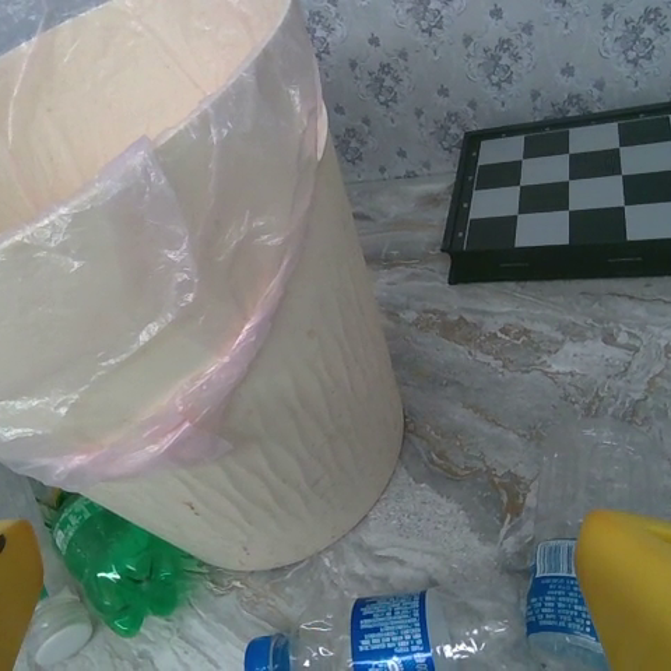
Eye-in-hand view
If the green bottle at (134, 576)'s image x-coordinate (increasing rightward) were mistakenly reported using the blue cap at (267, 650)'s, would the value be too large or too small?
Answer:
Too large.
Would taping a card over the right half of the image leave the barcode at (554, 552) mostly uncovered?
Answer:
No.
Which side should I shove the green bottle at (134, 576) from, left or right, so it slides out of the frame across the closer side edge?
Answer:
Right.
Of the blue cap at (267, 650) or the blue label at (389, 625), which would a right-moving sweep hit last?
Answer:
The blue label.
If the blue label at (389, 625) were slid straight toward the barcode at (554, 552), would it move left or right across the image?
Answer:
Right.
